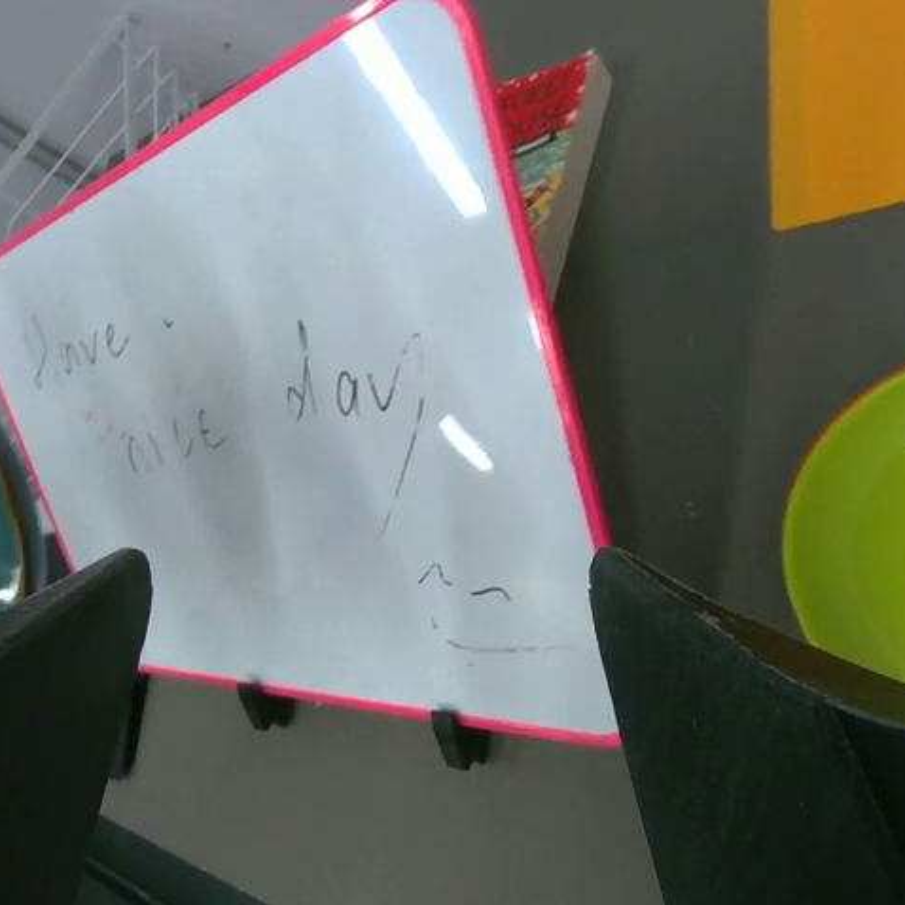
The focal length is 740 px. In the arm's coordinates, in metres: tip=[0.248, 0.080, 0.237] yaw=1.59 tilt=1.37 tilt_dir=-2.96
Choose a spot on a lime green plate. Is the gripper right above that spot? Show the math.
Lime green plate: at (890, 506)
Where the gripper would land: (714, 688)
Error right in the image ≈ 0.081 m
Error up in the image ≈ 0.056 m
Image right, in the arm's axes = (cos(yaw), sin(yaw)) = (cos(1.59), sin(1.59)) = (-0.019, 1.000)
Image up, in the arm's axes = (-sin(yaw), cos(yaw)) = (-1.000, -0.019)
Move = error right × image right + error up × image up = 0.081 × (-0.019, 1.000) + 0.056 × (-1.000, -0.019) = (-0.058, 0.080) m
New position = tip + move = (0.248, 0.080) + (-0.058, 0.080) = (0.190, 0.160) m
Distance to move = √((-0.058)² + 0.080²) = 0.099 m
Lined up (within 0.02 m)? 0.099 ≥ 0.02, so no
